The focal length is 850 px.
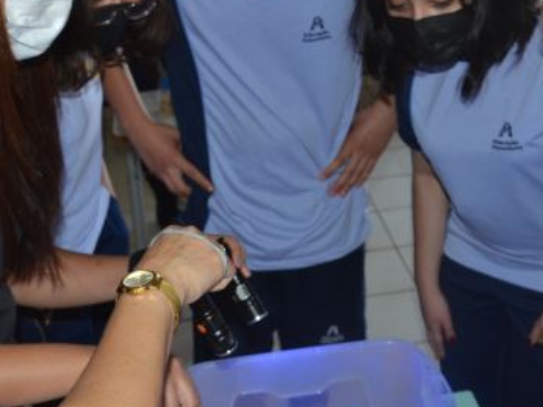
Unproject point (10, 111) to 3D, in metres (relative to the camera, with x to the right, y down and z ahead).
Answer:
(-0.41, -0.14, 1.32)

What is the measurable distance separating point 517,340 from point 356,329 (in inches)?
17.1

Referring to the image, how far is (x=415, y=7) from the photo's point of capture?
5.33 feet

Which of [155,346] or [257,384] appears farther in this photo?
[257,384]

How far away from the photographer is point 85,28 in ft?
5.79

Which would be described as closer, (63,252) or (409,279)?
(63,252)

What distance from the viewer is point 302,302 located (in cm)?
205

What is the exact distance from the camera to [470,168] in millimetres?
1685

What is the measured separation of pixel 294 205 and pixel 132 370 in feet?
3.54

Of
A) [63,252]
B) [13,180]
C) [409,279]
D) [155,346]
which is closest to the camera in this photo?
[155,346]

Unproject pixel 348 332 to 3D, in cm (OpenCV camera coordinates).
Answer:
(19, 32, 211)

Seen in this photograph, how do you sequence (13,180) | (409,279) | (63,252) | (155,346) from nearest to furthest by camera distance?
1. (155,346)
2. (13,180)
3. (63,252)
4. (409,279)

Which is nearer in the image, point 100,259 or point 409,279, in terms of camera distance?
point 100,259

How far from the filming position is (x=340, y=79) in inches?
74.8

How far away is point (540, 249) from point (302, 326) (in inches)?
24.3

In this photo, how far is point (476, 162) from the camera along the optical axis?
1.67 meters

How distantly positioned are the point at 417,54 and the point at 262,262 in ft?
2.03

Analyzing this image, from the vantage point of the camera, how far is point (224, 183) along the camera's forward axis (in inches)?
77.8

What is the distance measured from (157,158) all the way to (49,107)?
552 mm

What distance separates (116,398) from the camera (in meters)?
0.87

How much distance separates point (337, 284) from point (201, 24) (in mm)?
691

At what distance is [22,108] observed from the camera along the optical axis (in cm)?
146

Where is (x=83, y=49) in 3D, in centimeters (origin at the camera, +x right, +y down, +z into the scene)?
(-40, -33, 179)
